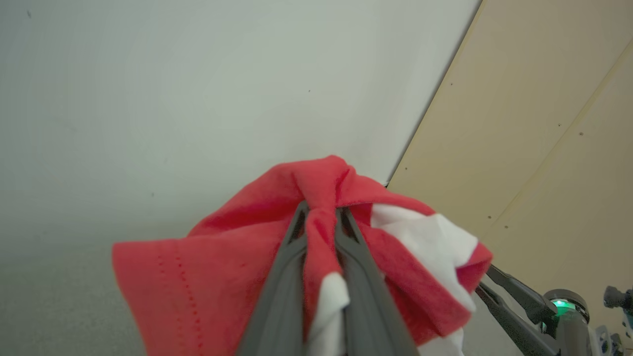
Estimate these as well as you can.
(1) what is distance of pixel <153, 20> to the camera
A) 0.379 meters B) 0.184 meters
Solution: A
(2) depth from camera for pixel <124, 40>
A) 0.369 meters B) 0.623 meters
Solution: A
(3) Say whether pixel <76, 317> is located less than 0.6 meters from the camera that shot this.
A) No B) Yes
Solution: B
(4) Ranking pixel <296, 135> and pixel <72, 294> by distance from the camera, which comes out farther?
A) pixel <72, 294> B) pixel <296, 135>
Solution: B
(5) I'd like the distance from the camera to pixel <87, 20>.
A) 0.330 meters B) 0.554 meters C) 0.930 meters
Solution: A
(6) How far is pixel <115, 138> from where the picture was taken?
A) 0.219 meters B) 0.428 meters
Solution: B
